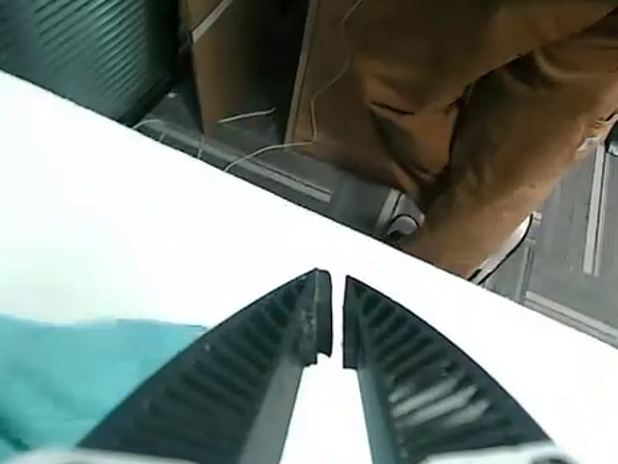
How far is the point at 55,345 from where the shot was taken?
336 millimetres

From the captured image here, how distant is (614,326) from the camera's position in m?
1.377

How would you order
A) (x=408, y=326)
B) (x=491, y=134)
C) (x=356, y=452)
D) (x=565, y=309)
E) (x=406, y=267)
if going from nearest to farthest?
(x=408, y=326)
(x=356, y=452)
(x=406, y=267)
(x=491, y=134)
(x=565, y=309)

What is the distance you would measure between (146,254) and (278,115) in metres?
1.248

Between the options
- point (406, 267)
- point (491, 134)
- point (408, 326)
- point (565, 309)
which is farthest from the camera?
point (565, 309)

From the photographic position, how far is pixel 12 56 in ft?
3.363

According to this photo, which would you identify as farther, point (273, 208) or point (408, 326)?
point (273, 208)

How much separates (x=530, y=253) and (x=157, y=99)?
100.1 cm

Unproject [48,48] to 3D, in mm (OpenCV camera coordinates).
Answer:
(-456, -324, 1091)

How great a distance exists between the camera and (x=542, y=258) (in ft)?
4.791

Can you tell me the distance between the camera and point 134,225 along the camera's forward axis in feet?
1.276

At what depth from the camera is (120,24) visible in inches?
49.00

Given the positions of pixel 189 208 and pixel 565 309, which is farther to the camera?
pixel 565 309

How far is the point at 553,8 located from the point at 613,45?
7.6cm

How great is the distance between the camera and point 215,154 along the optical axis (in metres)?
1.469

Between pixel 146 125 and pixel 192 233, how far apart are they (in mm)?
1171

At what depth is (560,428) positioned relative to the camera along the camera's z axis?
347 millimetres

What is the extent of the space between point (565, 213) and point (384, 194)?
517 millimetres

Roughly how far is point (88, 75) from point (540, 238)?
1.113m

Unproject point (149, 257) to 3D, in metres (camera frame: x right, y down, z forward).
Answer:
(-0.096, 0.015, 0.376)

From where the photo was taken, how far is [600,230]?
1.548m

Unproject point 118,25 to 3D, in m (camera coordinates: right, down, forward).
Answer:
(-0.384, -0.419, 1.242)

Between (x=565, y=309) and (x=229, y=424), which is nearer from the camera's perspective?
(x=229, y=424)
